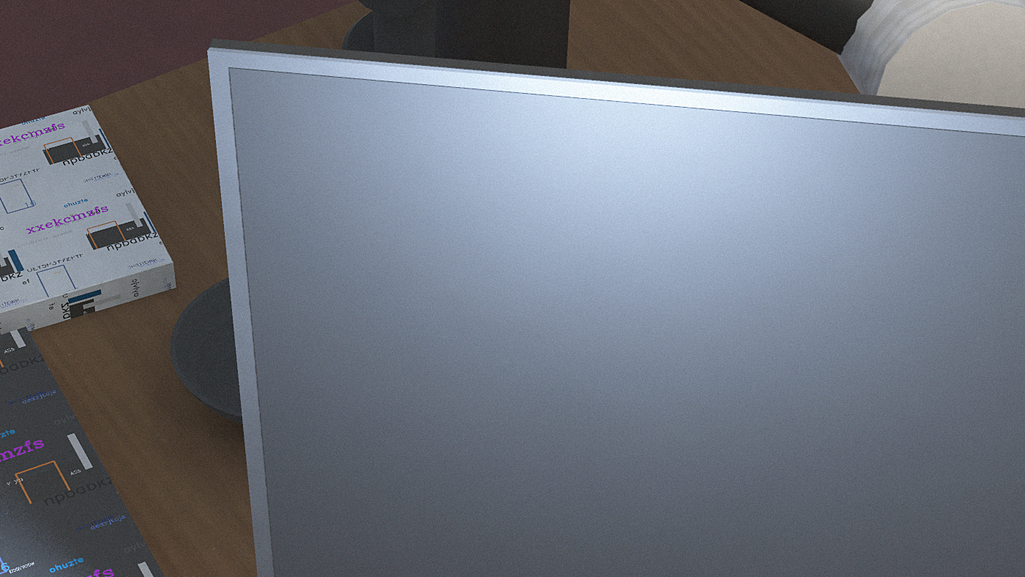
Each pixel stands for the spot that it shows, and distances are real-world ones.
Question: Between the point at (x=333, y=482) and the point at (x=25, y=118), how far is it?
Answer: I'd say 1.56 meters.

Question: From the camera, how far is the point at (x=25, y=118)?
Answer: Maybe 3.05 meters.

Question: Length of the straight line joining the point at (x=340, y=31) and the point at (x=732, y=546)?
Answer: roughly 0.73 meters

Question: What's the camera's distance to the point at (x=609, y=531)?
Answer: Approximately 1.55 meters.

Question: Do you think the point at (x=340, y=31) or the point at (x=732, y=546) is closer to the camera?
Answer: It looks like the point at (x=732, y=546) is nearer.

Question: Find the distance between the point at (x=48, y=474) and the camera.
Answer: Its depth is about 1.84 meters.

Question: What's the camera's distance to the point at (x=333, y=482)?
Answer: Depth: 1.55 meters.

